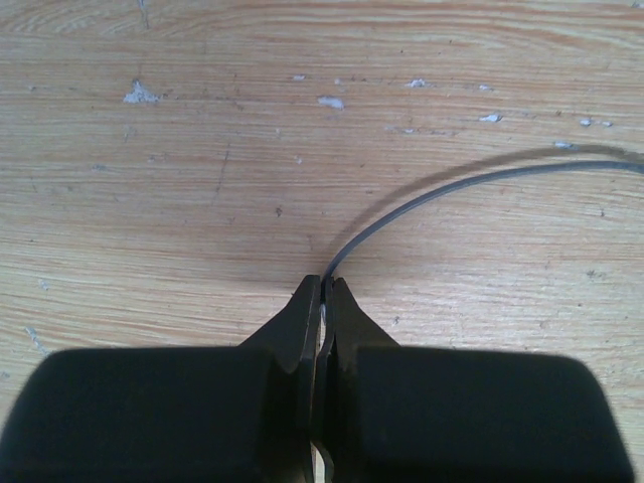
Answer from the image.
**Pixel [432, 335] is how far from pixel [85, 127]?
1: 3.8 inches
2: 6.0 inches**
2: 6.0 inches

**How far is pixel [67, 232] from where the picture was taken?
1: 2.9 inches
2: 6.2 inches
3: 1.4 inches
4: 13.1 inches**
2: 6.2 inches

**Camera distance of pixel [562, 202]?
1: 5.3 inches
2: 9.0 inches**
1: 5.3 inches

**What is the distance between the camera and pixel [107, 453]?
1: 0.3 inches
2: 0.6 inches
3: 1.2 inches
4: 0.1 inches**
3: 1.2 inches

